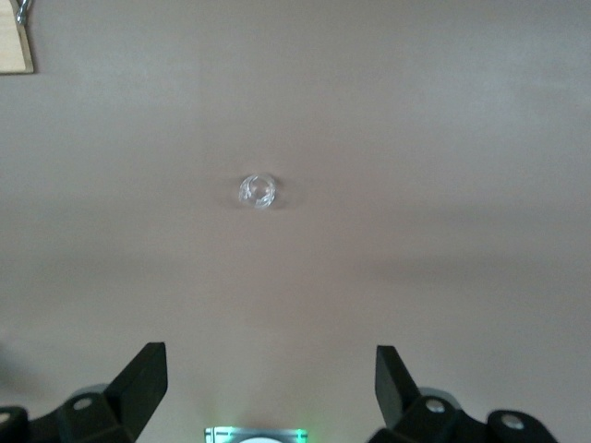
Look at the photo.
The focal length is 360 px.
[INFO] the spot at pixel (572, 254) camera depth: 578 millimetres
[INFO] distance from camera to the spot at pixel (90, 49): 502 millimetres
[INFO] the spot at pixel (102, 137) depth (from camera): 535 millimetres
[INFO] sensor-to-spot at pixel (410, 149) distance: 535 millimetres
[INFO] the spot at pixel (90, 49) ↔ the spot at pixel (102, 137) distance: 121 millimetres
[INFO] distance from camera to the spot at pixel (572, 244): 573 millimetres
